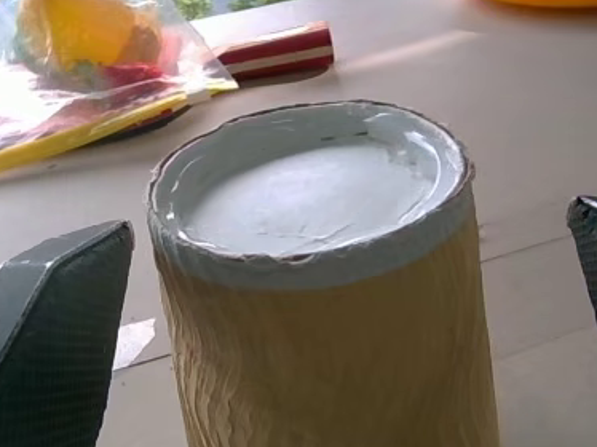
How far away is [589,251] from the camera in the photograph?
0.097m

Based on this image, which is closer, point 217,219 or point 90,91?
point 217,219

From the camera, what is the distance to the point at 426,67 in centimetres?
43.4

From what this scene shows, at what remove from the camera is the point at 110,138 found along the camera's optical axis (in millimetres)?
394

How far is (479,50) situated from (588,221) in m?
0.381

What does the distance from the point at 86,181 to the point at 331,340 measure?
292 mm

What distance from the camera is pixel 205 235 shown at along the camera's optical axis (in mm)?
100

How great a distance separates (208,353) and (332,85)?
0.341m

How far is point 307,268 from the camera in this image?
9.2cm

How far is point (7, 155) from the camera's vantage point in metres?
0.364

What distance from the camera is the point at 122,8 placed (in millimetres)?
403

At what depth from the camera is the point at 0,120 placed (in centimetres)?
38.1

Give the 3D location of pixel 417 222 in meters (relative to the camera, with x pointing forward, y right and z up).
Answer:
(0.096, 0.018, 0.000)

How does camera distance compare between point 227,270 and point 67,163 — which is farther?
point 67,163

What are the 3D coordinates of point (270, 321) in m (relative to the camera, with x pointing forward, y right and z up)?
(0.096, -0.004, -0.015)

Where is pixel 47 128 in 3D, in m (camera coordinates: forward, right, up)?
(0.372, -0.149, 0.057)

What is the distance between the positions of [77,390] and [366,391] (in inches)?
1.78

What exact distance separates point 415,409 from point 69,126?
0.322 meters

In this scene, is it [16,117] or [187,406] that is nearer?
[187,406]

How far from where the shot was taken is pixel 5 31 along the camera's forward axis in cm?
41.7

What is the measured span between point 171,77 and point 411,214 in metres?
0.319
